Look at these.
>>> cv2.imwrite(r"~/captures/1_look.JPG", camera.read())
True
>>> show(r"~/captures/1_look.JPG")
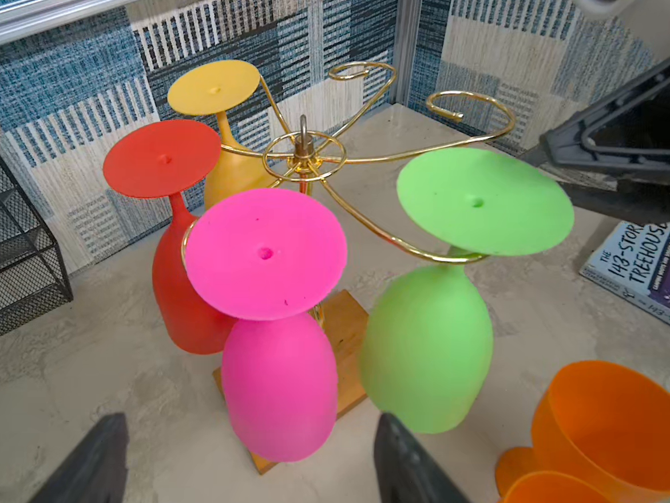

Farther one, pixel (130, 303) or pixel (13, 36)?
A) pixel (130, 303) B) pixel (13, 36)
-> A) pixel (130, 303)
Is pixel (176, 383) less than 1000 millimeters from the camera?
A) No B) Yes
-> B) Yes
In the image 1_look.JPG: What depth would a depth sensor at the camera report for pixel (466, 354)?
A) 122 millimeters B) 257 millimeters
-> B) 257 millimeters
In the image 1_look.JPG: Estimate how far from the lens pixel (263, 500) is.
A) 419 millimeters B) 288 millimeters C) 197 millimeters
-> A) 419 millimeters
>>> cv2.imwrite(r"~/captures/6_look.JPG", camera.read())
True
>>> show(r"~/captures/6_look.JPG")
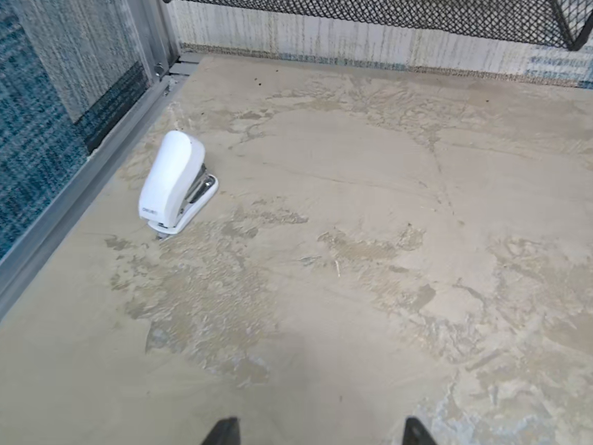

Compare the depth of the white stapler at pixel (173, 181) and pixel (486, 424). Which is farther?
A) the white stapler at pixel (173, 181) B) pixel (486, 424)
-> A) the white stapler at pixel (173, 181)
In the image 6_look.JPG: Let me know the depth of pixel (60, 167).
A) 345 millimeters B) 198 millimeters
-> A) 345 millimeters
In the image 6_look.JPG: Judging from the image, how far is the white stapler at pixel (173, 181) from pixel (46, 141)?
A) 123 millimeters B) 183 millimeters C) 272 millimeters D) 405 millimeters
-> B) 183 millimeters
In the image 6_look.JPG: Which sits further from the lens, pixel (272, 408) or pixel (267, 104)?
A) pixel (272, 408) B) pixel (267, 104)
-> B) pixel (267, 104)
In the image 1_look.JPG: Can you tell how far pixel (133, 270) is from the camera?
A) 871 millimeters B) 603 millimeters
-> B) 603 millimeters
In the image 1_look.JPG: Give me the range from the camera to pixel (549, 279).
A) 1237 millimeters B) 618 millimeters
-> B) 618 millimeters
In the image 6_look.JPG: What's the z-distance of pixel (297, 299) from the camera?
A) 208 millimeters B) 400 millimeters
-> A) 208 millimeters
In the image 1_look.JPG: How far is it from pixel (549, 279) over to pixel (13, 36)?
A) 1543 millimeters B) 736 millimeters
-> B) 736 millimeters
